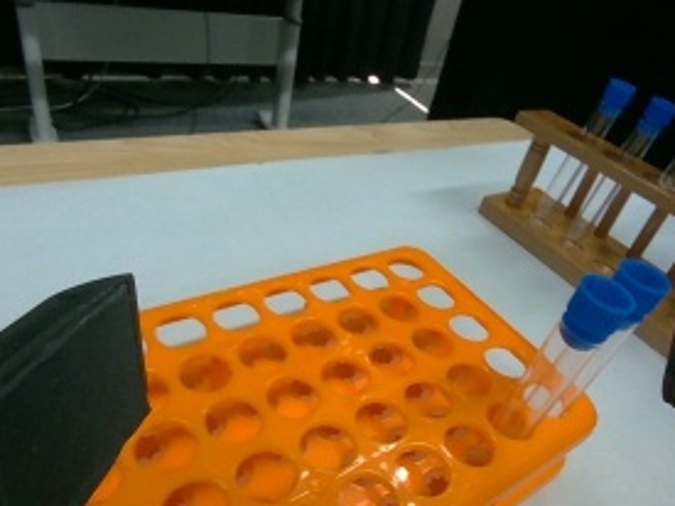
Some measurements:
### If you spun the picture half a turn, which of the blue-capped test tube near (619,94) or the blue cap near (600,305) would sit higher in the frame?
the blue cap

### Scanning the photo from its right edge to its left, does the centre come after or before the blue cap near (600,305)?
after

### With only the camera's flash lighting them and equally reflective surfaces, which should I tell someone will look brighter, the blue-capped test tube or the blue cap near (600,305)?
the blue cap

### Working up from the photo's lower edge, would the blue-capped test tube be met sooner than the blue cap near (600,305)?
no

